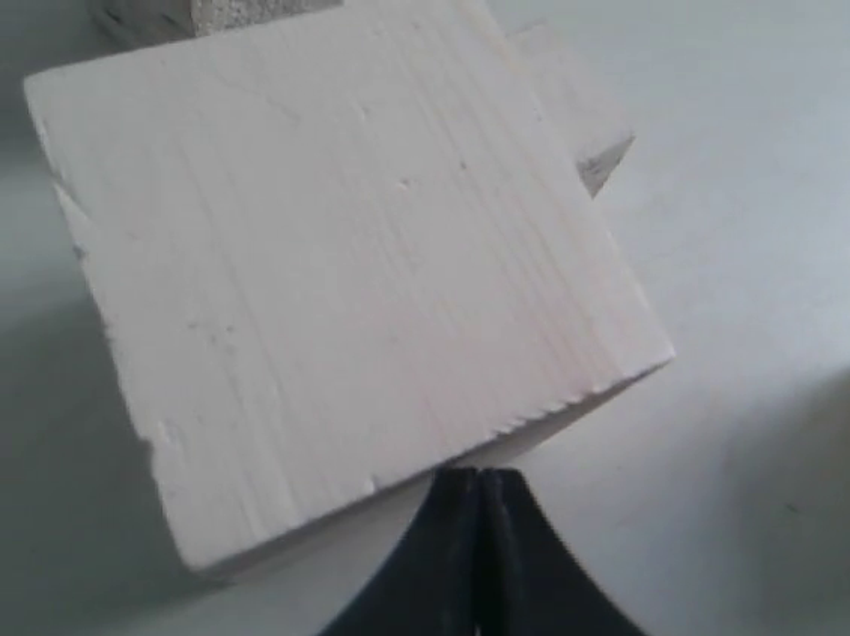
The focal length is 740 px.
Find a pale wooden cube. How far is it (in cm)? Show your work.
Pixel: (355, 269)
Opposite edges: (108, 333), (555, 135)
Size in pixels = √((555 − 108)² + (333 − 135)²) = 489 px
Actual size ≈ 7.8 cm
Distance = focal length × actual size / size in pixels = 740 × 7.8 / 489 = 11.8 cm
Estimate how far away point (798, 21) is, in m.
0.26
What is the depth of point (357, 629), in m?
0.07
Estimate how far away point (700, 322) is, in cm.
21.5
